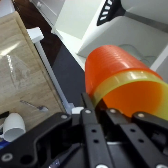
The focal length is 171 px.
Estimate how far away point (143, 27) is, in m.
0.509
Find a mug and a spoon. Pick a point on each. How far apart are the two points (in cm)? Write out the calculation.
Mug: pixel (14, 121), depth: about 74.5 cm
Spoon: pixel (41, 108), depth: about 83.4 cm
Difference in the image plane: about 12.0 cm
Depth difference = 83.4 - 74.5 = 8.9 cm
Total distance = sqrt(difference in the image plane^2 + depth difference^2) = sqrt(12.0^2 + 8.9^2) = 14.9 cm
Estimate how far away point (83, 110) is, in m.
0.130
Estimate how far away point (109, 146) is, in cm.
9.4
